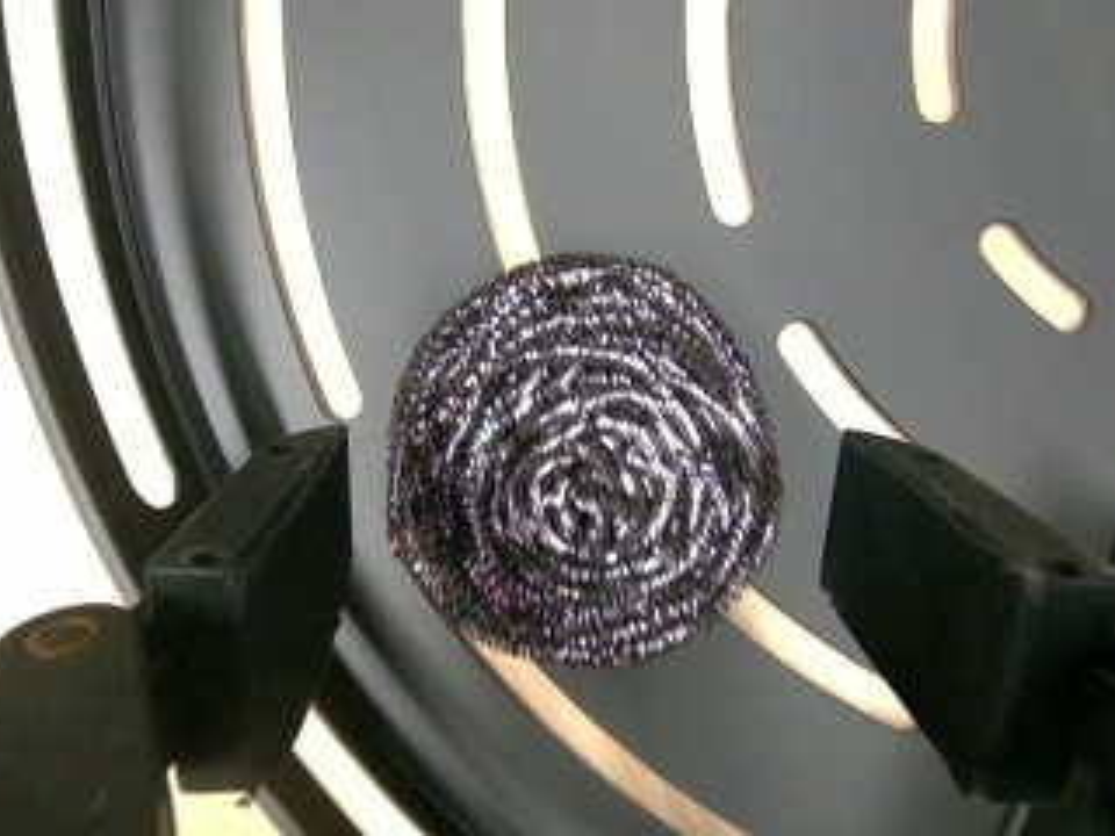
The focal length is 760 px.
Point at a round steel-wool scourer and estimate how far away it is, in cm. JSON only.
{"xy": [583, 482], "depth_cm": 10.7}
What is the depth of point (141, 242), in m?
0.140
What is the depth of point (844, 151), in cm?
14.0
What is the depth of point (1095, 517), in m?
0.147
